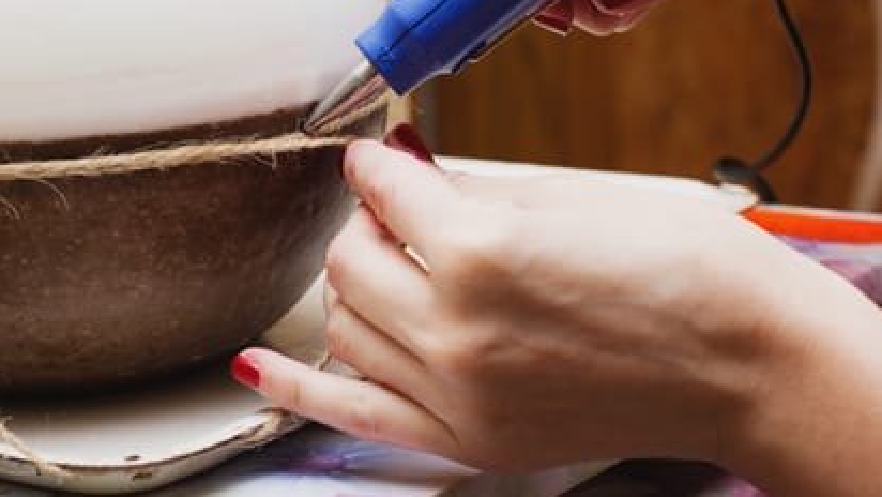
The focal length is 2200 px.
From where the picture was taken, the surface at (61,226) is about 69.9 cm away.
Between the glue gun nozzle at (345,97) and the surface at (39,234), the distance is 11.1 cm.
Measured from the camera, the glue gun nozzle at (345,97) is 73.0 cm away.
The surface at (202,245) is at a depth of 72.0 cm.
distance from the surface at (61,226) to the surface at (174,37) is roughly 7.0 cm
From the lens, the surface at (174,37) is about 69.6 cm away.
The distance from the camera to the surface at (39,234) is 70.0 cm.
